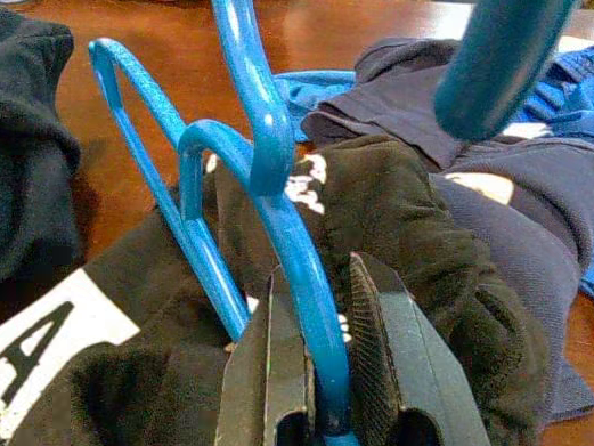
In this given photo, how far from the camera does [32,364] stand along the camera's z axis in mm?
176

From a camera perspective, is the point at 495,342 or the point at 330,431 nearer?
the point at 330,431

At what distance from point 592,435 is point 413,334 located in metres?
0.190

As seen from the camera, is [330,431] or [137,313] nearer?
[330,431]

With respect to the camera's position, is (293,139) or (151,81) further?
(151,81)

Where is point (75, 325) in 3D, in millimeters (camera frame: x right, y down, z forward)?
(-88, 41, 183)

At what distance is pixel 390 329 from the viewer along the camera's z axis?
0.254 ft

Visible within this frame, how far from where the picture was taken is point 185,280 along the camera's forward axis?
0.615 ft

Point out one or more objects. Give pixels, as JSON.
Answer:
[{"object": "blue hanger", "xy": [268, 210]}]

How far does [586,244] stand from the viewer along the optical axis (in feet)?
0.755

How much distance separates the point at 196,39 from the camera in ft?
1.537

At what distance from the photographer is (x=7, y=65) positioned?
241 mm

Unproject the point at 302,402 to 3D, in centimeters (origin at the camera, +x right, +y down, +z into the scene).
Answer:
(0.1, 2.5, 6.7)

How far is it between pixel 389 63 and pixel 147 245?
0.222 metres

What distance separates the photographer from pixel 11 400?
0.557 feet

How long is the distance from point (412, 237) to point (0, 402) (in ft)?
0.525

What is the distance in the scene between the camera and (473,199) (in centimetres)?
22.7

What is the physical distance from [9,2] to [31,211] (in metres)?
0.420
